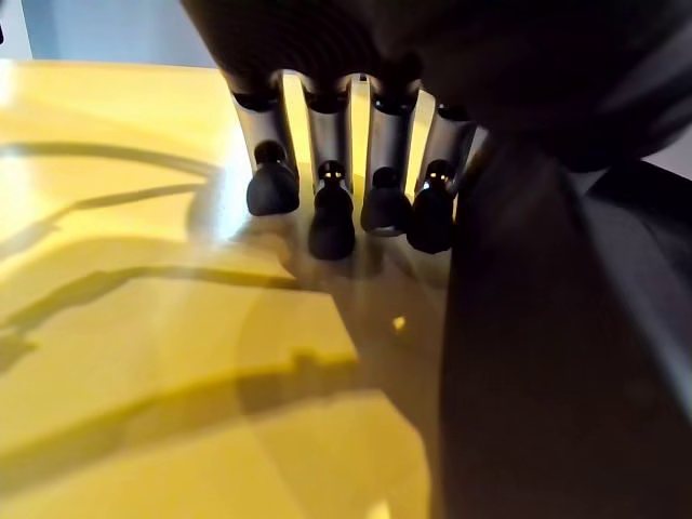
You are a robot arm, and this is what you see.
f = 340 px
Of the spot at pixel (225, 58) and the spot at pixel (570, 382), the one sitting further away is the spot at pixel (225, 58).
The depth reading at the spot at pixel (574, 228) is 6.5 cm.
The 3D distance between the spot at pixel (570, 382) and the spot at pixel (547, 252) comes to 3.2 cm.
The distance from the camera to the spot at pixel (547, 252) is 6.8 cm.
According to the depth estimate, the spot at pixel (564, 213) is 6.9 cm from the camera.
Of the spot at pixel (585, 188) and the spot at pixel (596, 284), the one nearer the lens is the spot at pixel (596, 284).
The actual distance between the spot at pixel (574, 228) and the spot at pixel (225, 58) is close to 7.5 cm.
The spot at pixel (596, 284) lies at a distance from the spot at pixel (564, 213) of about 2.4 cm.
